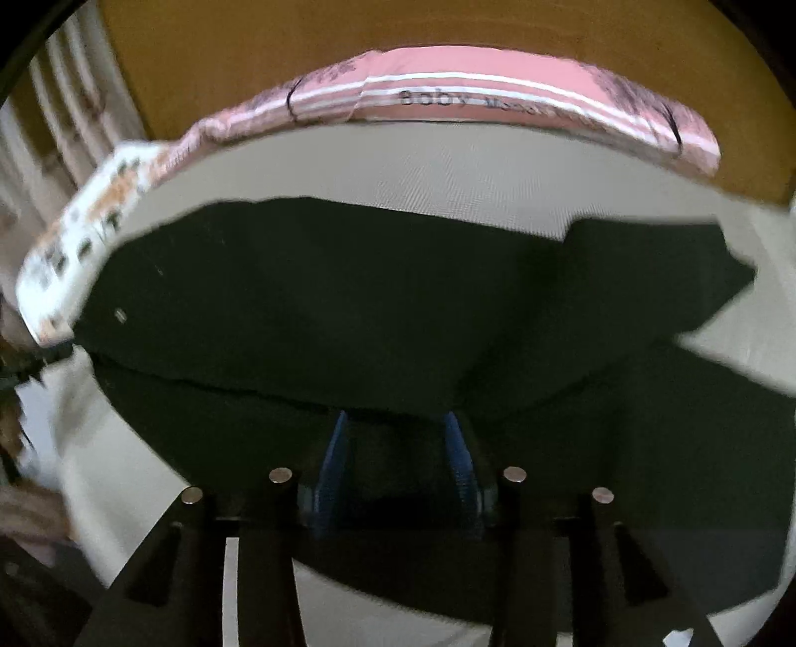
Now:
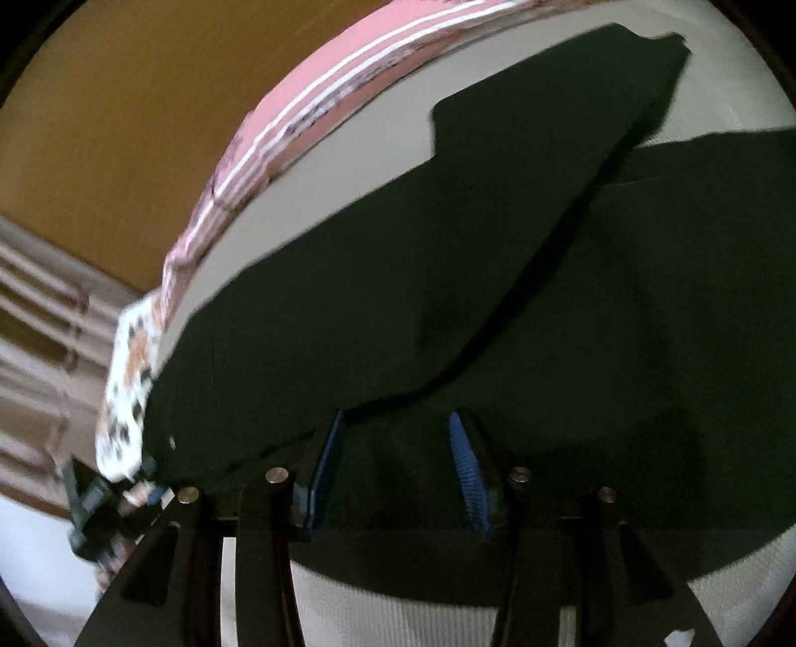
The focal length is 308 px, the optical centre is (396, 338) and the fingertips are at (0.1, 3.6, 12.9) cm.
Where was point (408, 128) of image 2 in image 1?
[515, 178]
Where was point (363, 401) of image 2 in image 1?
[379, 407]
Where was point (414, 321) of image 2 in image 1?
[461, 369]
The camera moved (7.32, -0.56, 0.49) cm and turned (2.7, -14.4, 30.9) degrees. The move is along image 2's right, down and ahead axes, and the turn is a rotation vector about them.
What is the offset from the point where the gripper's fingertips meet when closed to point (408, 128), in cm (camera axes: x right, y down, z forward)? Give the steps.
Match in image 1: (515, 178)
Lens distortion: noticeable, but triangulation still works here
With the camera's turn undone = (515, 178) rotated by (-2.7, 14.4, -30.9) degrees = (497, 120)
Disparity in x = 497 - 408 = 89 px
Pixels from centre = 497 - 396 = 101 px
Depth = (focal length * move right - pixels from centre * move ahead) / disparity = (308 * 7.32 - 101 * 0.49) / 89 = (2254.56 - 49.49) / 89 = 2205.07 / 89 = 24.8 cm
Right of the camera: about 1.1 cm
Down from the camera: about -20.5 cm
From the fingertips = (right, down, depth) - fingertips = (1.1, -20.5, 24.8) - (0.1, 3.6, 12.9) = (1.0, -24.1, 11.9) cm
Between the fingers? no
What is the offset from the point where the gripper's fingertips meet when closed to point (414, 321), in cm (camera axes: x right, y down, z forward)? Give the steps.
Match in image 1: (461, 369)
Lens distortion: small
With the camera's turn undone = (461, 369) rotated by (-2.7, 14.4, -30.9) degrees = (557, 323)
Disparity in x = 557 - 414 = 143 px
Pixels from centre = 557 - 396 = 161 px
Depth = (focal length * move right - pixels from centre * move ahead) / disparity = (308 * 7.32 - 161 * 0.49) / 143 = (2254.56 - 78.89) / 143 = 2175.67 / 143 = 15.2 cm
Right of the camera = (x - centre x) * depth / focal length = (414 - 396) * 15.2 / 308 = 0.9 cm
Down from the camera = (y - centre y) * depth / focal length = (321 - 338) * 15.2 / 308 = -0.8 cm
From the fingertips = (right, down, depth) - fingertips = (0.9, -0.8, 15.2) - (0.1, 3.6, 12.9) = (0.8, -4.4, 2.3) cm
Between the fingers? no
